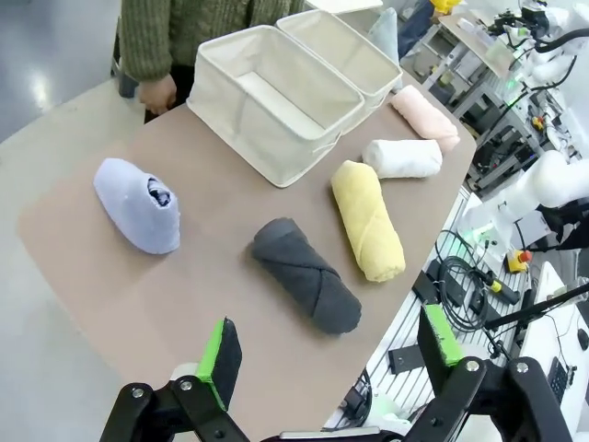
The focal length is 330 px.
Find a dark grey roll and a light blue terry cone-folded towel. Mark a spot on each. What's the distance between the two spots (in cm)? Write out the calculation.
Dark grey roll: pixel (281, 248), depth ≈ 49.5 cm
Light blue terry cone-folded towel: pixel (138, 202), depth ≈ 34.7 cm
Difference in the image plane ≈ 16.7 cm
Depth difference = 49.5 - 34.7 = 14.8 cm
Distance = sqrt(difference in the image plane^2 + depth difference^2) = sqrt(16.7^2 + 14.8^2) = 22.3 cm
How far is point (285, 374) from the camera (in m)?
0.483
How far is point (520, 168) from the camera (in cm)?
220.6
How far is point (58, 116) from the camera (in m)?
1.401
